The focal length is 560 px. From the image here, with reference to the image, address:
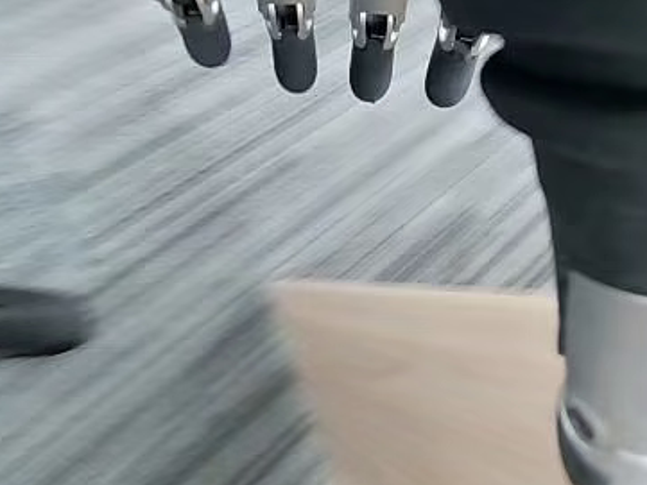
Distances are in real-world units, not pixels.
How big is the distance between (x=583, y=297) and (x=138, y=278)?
1.836 feet

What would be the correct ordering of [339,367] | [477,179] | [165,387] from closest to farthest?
[339,367], [165,387], [477,179]

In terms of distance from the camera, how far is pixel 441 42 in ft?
0.501

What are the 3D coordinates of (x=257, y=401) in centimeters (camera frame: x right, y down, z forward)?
(-7.4, 17.9, 63.7)

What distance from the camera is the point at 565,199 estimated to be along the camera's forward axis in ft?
0.218

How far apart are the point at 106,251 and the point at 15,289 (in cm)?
8.7

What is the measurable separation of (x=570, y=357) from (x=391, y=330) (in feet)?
1.119

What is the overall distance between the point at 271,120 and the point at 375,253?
21.1 centimetres

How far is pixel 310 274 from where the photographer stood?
0.675 metres

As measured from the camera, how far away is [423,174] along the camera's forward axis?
0.757 meters

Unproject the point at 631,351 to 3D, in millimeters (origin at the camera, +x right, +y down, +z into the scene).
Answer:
(40, 14, 72)

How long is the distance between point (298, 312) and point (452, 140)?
1.194 ft

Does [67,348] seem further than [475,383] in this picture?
Yes

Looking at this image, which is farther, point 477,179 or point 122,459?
point 477,179

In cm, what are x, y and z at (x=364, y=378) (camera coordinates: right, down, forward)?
(3.6, 11.7, 48.8)

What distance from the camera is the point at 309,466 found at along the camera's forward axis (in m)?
0.663

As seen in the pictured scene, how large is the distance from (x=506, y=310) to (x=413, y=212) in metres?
0.448

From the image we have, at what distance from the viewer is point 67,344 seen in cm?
55.3

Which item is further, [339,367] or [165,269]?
[165,269]

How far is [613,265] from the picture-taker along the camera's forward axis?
0.066 metres

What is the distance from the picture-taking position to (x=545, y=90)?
0.060 meters

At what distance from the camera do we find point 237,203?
2.093 ft

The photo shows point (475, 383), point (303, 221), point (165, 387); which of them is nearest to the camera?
point (475, 383)
